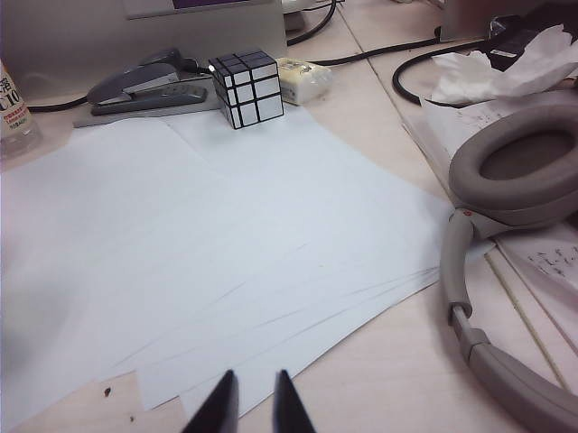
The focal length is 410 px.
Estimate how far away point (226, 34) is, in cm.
52.6
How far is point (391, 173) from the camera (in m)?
0.342
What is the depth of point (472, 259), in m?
0.260
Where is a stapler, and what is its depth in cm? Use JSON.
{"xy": [159, 83], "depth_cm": 47.5}
